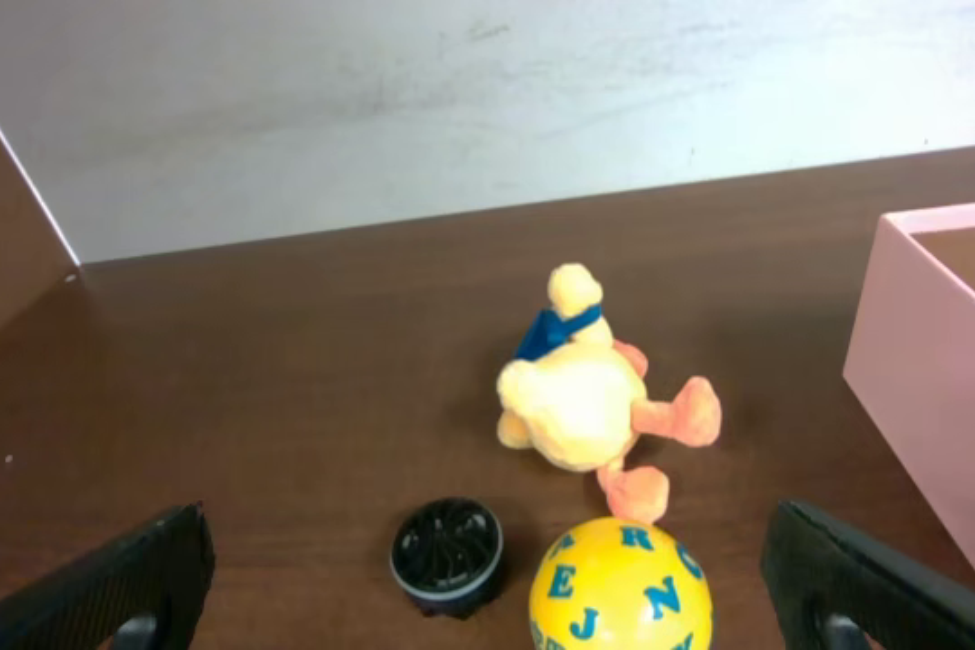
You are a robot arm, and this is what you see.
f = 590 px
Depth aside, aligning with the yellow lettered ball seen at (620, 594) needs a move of 5 cm to the right and 10 cm down.
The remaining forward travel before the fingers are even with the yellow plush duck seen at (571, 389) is 18 cm.
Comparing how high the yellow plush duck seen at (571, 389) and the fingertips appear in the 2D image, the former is higher.
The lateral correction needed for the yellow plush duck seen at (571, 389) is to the right.
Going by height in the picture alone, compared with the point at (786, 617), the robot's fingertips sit higher.
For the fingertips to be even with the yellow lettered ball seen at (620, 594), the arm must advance 7 cm.
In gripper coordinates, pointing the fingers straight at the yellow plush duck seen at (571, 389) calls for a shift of 4 cm to the right and 8 cm down.
